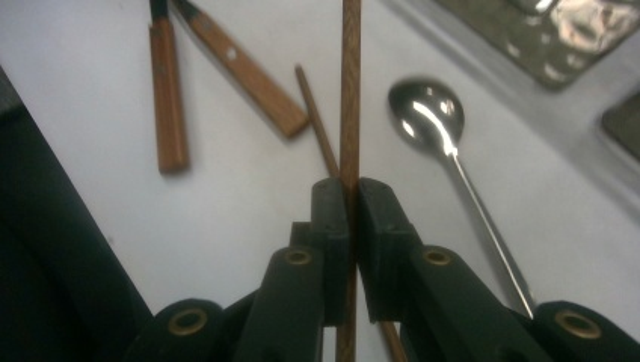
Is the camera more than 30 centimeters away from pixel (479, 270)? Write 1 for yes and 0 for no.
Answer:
0
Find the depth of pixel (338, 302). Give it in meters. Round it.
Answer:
0.07 meters.
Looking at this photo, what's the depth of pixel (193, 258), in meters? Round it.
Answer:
0.16 meters.
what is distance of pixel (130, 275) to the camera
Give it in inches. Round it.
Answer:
6 inches.
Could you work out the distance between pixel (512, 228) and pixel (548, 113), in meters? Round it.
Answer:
0.07 meters.
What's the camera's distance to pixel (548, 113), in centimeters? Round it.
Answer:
18 centimeters.
